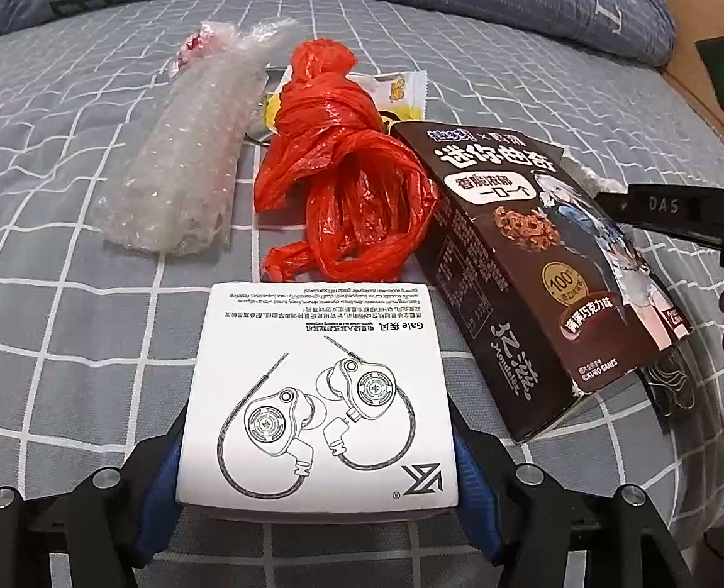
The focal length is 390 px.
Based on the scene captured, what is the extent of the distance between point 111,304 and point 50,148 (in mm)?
170

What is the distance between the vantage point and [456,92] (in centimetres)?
31.9

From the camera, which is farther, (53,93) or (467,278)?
(53,93)

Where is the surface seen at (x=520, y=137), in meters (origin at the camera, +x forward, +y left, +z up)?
(0.201, -0.095, 0.091)

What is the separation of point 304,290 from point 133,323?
84mm

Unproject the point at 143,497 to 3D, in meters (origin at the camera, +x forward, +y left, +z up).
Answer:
(0.064, 0.045, -0.043)

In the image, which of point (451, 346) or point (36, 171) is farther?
point (36, 171)

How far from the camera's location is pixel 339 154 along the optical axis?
0.165 meters

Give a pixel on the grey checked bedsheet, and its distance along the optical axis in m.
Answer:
(5, 273), 0.131 m

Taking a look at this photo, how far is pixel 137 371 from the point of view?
0.425ft

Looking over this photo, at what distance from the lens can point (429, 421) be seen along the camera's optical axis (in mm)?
96

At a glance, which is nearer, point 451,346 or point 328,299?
point 328,299

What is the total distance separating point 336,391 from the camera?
99mm

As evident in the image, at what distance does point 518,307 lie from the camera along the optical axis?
0.121 meters

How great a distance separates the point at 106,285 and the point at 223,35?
0.211 meters

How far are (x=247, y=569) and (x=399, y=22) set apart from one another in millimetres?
658

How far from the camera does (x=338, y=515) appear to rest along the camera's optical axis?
0.274 ft

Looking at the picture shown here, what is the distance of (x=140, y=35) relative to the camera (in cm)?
36.9
